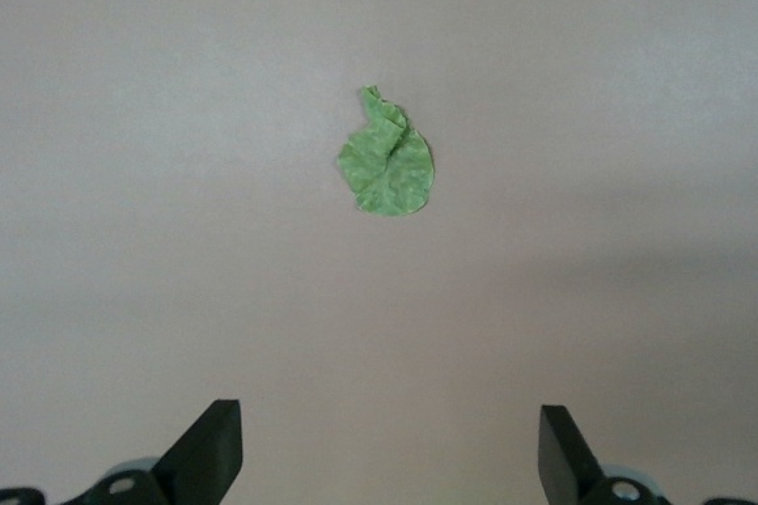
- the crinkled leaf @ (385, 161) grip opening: 10 cm
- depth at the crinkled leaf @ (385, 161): 59 cm
